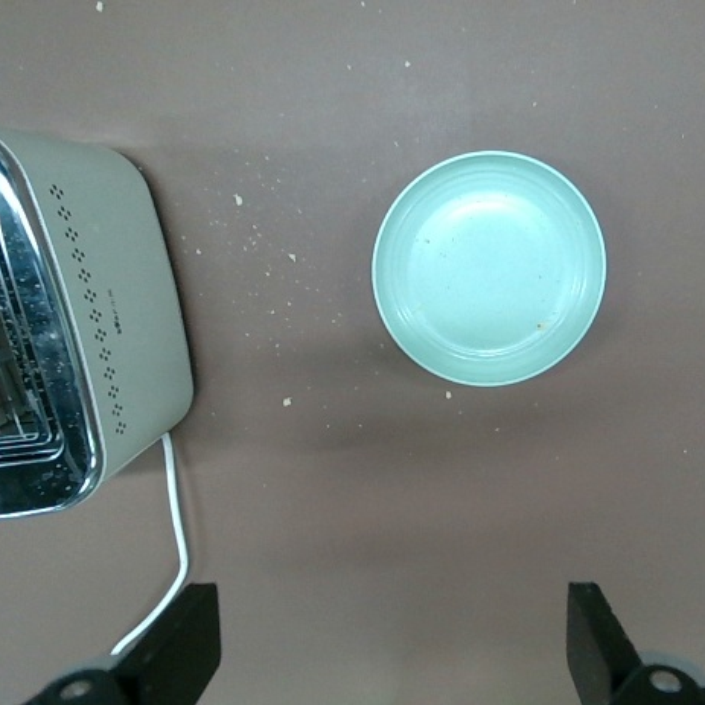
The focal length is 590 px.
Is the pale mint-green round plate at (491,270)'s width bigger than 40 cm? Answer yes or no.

No

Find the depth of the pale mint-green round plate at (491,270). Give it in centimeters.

~51.9 cm

